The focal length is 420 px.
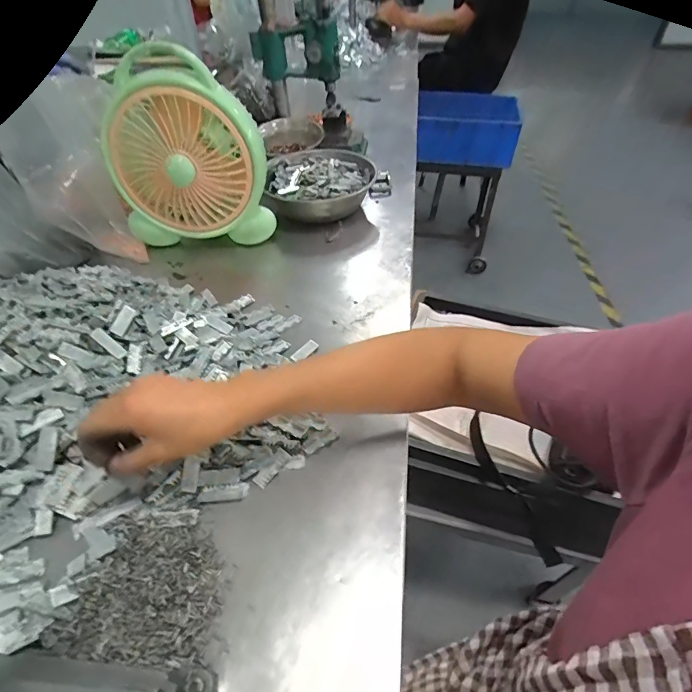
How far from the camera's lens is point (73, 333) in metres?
0.410

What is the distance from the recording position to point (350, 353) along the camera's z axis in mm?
331

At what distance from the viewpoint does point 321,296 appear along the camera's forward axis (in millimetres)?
543

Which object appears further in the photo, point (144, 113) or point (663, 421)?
point (144, 113)

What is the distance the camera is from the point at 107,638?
0.905 ft

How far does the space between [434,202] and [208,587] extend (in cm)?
182.6

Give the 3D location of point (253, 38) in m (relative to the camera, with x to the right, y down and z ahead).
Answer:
(-0.163, -0.543, 0.739)

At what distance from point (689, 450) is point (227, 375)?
338 mm

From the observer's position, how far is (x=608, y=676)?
197 millimetres

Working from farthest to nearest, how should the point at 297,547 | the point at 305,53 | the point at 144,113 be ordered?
the point at 305,53, the point at 144,113, the point at 297,547

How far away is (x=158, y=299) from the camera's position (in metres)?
0.533

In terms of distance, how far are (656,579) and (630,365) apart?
0.101 m

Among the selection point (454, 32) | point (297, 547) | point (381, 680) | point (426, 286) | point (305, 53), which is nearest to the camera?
point (381, 680)

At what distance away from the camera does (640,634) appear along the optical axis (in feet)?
0.622

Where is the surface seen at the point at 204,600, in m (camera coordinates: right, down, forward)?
(-0.102, 0.184, 0.303)

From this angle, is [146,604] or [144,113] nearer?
[146,604]

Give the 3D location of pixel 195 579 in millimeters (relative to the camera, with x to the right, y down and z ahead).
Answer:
(-112, 174, 312)

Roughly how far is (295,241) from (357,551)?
1.508 ft

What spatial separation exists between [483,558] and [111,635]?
917 millimetres

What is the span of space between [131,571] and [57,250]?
46.7 centimetres

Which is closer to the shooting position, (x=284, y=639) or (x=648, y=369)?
(x=648, y=369)

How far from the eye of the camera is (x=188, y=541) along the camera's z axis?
332mm

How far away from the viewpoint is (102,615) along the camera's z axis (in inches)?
11.35
